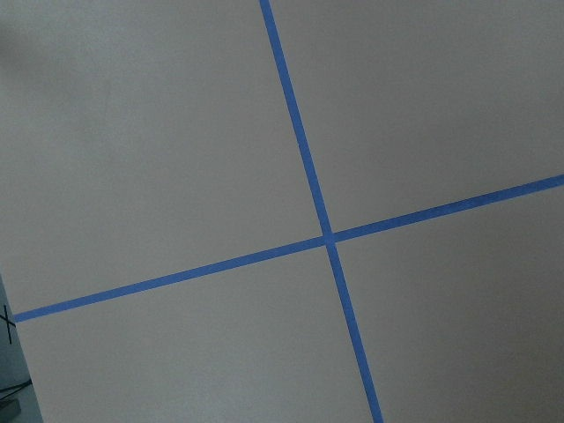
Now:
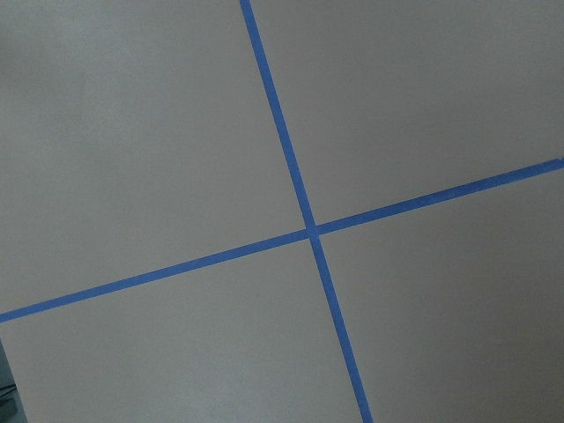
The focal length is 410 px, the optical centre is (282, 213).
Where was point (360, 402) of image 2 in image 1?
[373, 407]
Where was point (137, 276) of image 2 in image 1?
[155, 278]
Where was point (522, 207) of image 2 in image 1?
[535, 219]
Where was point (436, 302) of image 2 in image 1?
[449, 310]
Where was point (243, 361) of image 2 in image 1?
[258, 364]
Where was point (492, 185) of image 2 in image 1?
[506, 197]
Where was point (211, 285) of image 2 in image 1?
[228, 289]
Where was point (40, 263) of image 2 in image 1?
[60, 264]
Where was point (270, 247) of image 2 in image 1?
[287, 252]
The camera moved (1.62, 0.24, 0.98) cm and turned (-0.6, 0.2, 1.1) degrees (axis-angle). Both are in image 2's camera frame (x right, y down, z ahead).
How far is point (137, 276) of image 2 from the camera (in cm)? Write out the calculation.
In image 1: (155, 278)
Lens distortion: small
Corrected for the turn = (155, 278) rotated by (0.6, -0.2, -1.1) degrees = (155, 276)
Shift in x = 155 - 137 = 18 px
Pixels from centre = 155 - 282 = -127 px
Depth = (focal length * move right - pixels from centre * move ahead) / shift = (410 * 1.62 - (-127) * 0.98) / 18 = (664.2 - (-124.46)) / 18 = 788.66 / 18 = 43.8 cm
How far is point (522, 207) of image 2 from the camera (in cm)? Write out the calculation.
In image 1: (535, 219)
Lens distortion: small
Corrected for the turn = (535, 219) rotated by (0.6, -0.2, -1.1) degrees = (533, 210)
Shift in x = 533 - 522 = 11 px
Pixels from centre = 533 - 282 = 251 px
Depth = (focal length * move right - pixels from centre * move ahead) / shift = (410 * 1.62 - 251 * 0.98) / 11 = (664.2 - 245.98) / 11 = 418.22 / 11 = 38.0 cm
